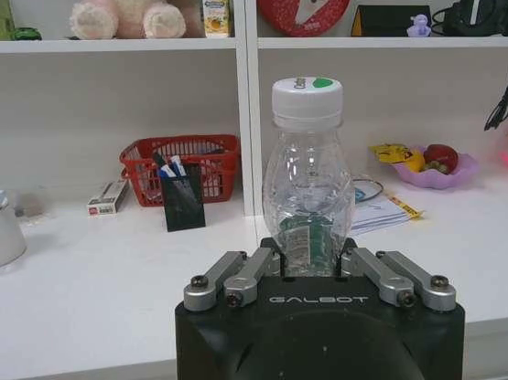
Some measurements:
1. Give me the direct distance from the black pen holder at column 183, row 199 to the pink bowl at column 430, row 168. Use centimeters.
56.2 centimeters
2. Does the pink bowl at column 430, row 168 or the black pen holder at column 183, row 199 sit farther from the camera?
The pink bowl
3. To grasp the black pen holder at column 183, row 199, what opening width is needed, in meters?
0.070 meters
